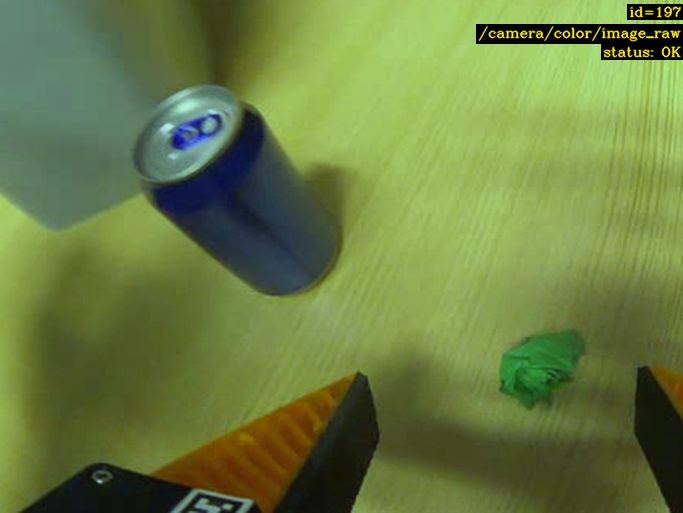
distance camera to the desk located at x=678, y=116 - 0.24 m.
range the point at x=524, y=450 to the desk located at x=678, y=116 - 0.22 m.
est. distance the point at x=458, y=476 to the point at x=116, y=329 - 0.22 m.
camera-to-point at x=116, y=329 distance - 0.31 m.
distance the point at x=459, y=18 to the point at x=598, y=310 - 0.27 m.
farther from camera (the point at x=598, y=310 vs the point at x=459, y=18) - The point at x=459, y=18.
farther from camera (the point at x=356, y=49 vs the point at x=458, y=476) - The point at x=356, y=49.
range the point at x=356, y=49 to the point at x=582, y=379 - 0.30 m.
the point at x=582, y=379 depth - 0.20 m.
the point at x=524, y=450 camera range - 0.20 m.
